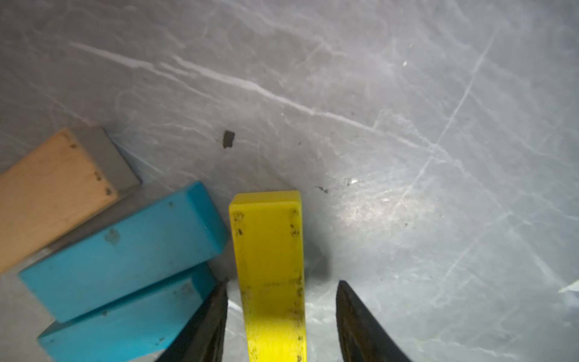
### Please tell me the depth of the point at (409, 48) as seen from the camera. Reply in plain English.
Looking through the camera, the point at (409, 48) is about 76 millimetres away.

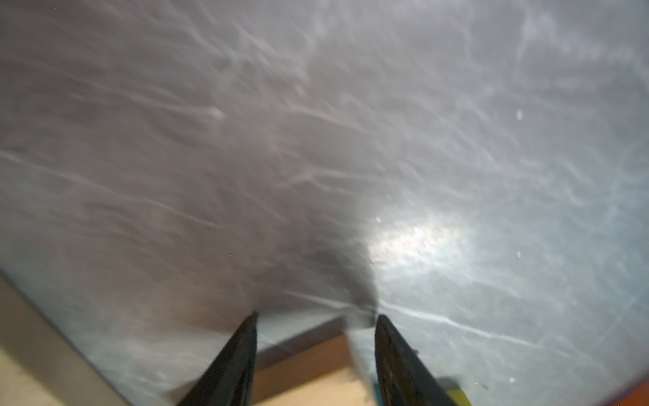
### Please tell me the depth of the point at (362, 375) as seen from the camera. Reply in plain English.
Looking through the camera, the point at (362, 375) is about 97 millimetres away.

